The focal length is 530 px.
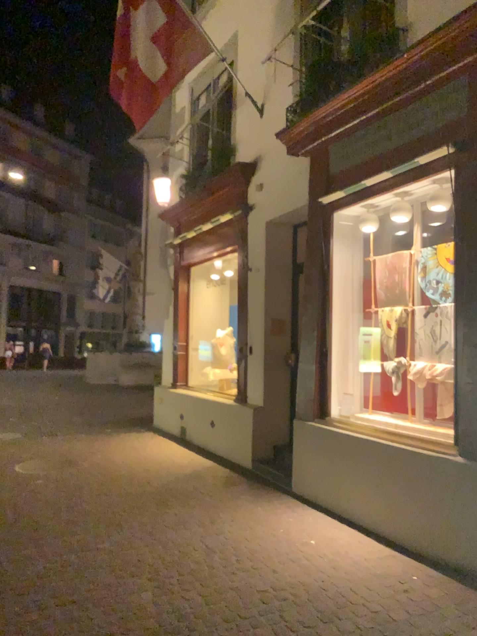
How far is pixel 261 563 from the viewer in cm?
352

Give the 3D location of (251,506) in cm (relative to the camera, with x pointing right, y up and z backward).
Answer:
(12, -168, -459)

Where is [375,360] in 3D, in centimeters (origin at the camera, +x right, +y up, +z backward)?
(125, -45, -485)

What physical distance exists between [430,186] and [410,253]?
0.57 m

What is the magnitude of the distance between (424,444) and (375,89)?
282 cm

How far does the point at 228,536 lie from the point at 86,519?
4.05ft

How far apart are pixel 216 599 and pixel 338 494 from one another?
1725mm

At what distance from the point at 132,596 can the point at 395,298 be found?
3.06 metres

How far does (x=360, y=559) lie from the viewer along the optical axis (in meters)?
3.59

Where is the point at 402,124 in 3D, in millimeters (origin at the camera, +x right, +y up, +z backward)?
(1319, 1494, -4270)

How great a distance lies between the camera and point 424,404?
14.0ft

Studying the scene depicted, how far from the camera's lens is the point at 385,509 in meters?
3.99

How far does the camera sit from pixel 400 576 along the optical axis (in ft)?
10.9

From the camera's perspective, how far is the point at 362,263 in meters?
4.97

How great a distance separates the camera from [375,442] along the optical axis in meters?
4.12

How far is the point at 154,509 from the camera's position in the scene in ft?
15.0

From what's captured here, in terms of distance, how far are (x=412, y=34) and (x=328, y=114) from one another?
954 mm

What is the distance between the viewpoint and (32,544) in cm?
391
